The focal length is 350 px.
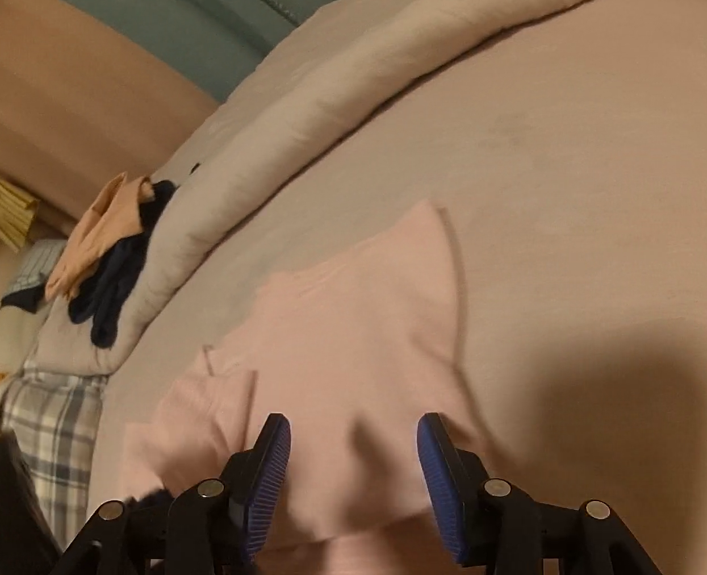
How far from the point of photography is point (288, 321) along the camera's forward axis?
23.6 centimetres

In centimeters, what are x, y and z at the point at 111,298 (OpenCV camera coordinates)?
(-43.4, 0.6, 52.0)

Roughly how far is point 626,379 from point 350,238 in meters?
0.19

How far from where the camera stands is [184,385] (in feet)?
0.96

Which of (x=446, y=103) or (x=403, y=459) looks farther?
(x=446, y=103)

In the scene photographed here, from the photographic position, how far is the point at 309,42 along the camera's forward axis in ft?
1.96

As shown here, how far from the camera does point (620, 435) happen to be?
0.08m

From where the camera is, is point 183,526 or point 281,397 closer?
point 183,526

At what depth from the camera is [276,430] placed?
0.322ft

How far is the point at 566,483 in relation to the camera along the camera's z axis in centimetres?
8.3

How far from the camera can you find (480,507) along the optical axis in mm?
64

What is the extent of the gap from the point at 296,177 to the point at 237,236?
0.351 ft

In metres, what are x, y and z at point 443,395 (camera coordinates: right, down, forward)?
(0.036, 0.043, 0.132)

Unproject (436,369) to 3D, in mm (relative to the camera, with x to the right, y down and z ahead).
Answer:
(35, 34, 141)

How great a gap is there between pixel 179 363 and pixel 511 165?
0.37 meters

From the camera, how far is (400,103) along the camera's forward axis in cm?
29.9

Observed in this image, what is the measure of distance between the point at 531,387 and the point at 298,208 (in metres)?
0.26

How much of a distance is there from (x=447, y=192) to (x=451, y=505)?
16.8cm

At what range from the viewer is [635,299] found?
0.10 meters

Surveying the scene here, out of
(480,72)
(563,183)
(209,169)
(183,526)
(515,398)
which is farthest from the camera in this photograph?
(209,169)

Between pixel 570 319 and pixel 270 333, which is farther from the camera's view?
pixel 270 333

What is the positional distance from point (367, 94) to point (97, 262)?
52.2 cm

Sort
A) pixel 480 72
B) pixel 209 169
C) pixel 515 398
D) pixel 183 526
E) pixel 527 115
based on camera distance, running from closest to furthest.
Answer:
pixel 183 526 < pixel 515 398 < pixel 527 115 < pixel 480 72 < pixel 209 169
